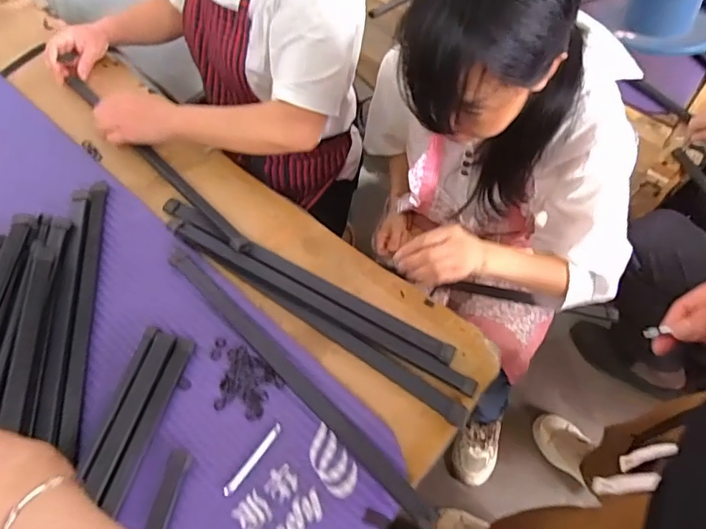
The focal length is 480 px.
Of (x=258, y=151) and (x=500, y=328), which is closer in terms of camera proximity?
(x=258, y=151)

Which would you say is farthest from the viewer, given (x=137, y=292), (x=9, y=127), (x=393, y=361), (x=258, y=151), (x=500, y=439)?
(x=500, y=439)

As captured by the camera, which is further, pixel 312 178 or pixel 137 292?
pixel 312 178

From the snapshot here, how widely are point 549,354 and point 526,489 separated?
35.2 centimetres

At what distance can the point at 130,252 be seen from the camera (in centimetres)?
67.6

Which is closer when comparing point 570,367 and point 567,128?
point 567,128

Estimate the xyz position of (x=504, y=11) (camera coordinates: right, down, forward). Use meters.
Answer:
(0.135, -0.226, 0.429)

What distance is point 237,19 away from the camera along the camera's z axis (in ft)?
2.481

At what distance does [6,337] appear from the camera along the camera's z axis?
571mm

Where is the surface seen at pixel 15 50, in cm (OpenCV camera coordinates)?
(-62.6, -39.7, 89.0)

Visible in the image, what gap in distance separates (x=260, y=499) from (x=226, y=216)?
0.372 m

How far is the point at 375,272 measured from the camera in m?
0.668

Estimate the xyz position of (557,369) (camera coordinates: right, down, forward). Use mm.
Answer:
(534, 274, 1253)

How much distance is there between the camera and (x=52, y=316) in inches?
23.18

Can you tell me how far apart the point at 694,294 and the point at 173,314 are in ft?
1.848

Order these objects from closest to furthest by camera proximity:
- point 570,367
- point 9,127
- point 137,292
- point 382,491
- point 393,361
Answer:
1. point 382,491
2. point 393,361
3. point 137,292
4. point 9,127
5. point 570,367

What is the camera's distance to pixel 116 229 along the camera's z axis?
0.686 meters

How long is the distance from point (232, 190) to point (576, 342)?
1.025 m

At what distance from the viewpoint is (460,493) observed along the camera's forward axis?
110.0 centimetres

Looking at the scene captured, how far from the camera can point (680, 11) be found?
3.072ft

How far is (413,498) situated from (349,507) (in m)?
0.068

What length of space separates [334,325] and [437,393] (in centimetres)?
14.9

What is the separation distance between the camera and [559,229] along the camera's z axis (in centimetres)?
68.7
